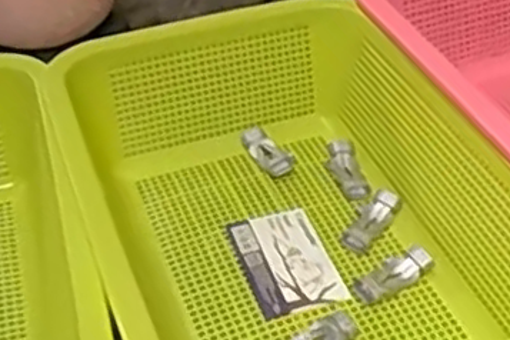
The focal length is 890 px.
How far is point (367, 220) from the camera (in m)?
0.46
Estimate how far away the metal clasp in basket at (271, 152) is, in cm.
50.8
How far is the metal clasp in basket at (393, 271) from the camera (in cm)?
43.4
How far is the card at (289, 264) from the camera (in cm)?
45.2
